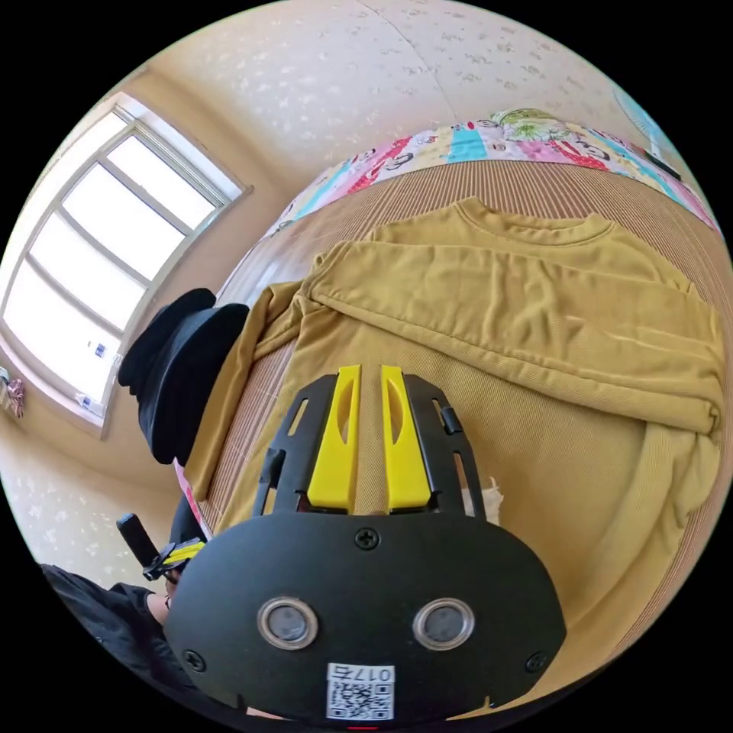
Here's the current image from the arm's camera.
The direct distance between the surface at (230, 205) and the surface at (227, 434) works out to 146.6 cm.
Measured from the camera, the surface at (308, 259) is 39.6 cm away.
Measured from the camera, the surface at (441, 199) is 27.3 cm away.
Seen from the camera, the surface at (220, 252) lies at a depth of 98.1 cm.
The surface at (308, 259) and the surface at (237, 438) are 36.0 cm apart.
